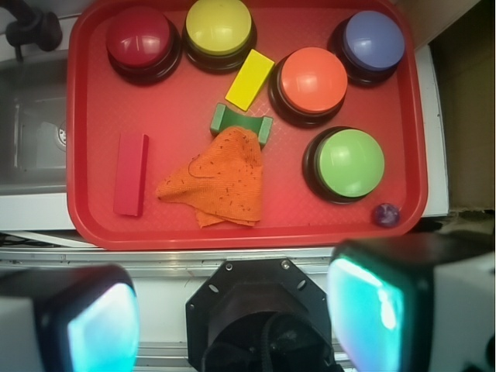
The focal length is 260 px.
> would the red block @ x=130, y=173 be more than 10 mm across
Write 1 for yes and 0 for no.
1
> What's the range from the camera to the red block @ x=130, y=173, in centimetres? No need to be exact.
around 28 cm
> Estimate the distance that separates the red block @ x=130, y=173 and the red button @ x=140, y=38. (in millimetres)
around 143 mm
